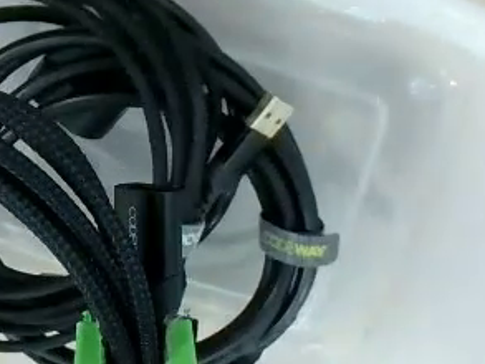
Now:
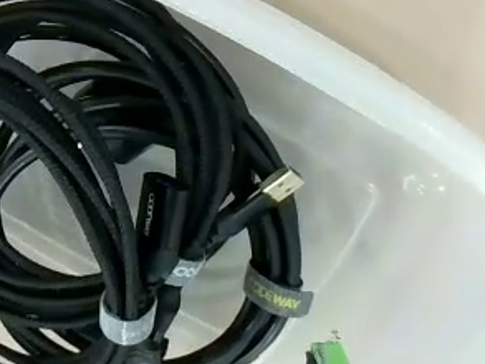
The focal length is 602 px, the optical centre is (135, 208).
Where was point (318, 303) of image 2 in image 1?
[347, 242]
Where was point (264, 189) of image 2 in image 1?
[251, 125]
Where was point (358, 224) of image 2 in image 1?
[374, 149]
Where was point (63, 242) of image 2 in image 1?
hidden
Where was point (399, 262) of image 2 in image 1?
[429, 181]
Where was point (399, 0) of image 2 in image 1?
out of view
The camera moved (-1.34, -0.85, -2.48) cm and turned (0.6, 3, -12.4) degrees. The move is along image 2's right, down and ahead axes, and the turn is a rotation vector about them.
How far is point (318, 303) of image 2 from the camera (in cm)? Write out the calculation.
Same point in image 1: (347, 242)
Lens distortion: too large to triangulate
Depth ≈ 28.5 cm
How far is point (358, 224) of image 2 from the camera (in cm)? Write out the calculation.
Same point in image 1: (374, 149)
Lens distortion: too large to triangulate
Depth ≈ 26.3 cm
